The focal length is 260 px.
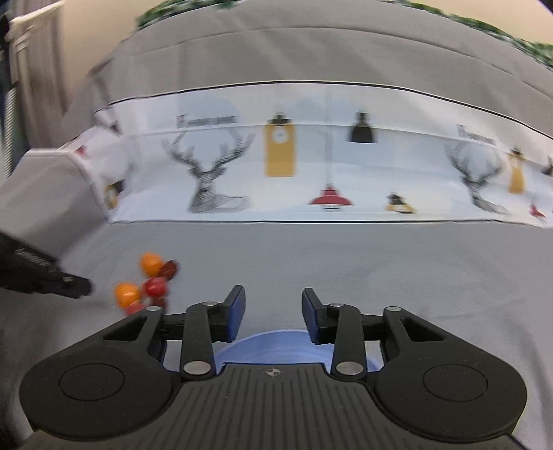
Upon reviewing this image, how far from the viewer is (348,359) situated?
6.0 cm

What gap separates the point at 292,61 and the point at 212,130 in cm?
22.0

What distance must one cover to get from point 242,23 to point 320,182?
0.386m

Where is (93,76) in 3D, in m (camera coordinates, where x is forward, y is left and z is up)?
(0.467, 0.486, 0.417)

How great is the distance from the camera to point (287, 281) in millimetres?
336

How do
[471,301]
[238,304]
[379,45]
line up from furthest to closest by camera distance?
[379,45] → [471,301] → [238,304]

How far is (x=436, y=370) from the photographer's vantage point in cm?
5.0

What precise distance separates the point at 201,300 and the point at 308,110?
397 millimetres

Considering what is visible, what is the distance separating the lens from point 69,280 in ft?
0.600

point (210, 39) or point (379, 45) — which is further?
point (210, 39)

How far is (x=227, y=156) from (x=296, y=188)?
15.7cm

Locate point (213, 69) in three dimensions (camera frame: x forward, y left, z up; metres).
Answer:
(0.453, 0.127, 0.340)

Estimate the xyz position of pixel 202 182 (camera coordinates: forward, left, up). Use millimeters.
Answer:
(523, 153, 105)

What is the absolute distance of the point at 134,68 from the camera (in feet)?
1.458

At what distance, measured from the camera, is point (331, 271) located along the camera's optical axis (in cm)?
34.6

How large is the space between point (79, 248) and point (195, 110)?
1.185 feet

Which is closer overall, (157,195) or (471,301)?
(471,301)

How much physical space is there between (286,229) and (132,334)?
1.183 ft

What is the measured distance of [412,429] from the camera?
0.035 meters

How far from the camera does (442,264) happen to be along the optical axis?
0.335m

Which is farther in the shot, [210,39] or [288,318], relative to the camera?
[210,39]

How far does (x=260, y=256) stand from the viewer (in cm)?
37.6

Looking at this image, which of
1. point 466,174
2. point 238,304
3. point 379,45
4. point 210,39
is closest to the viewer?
point 238,304
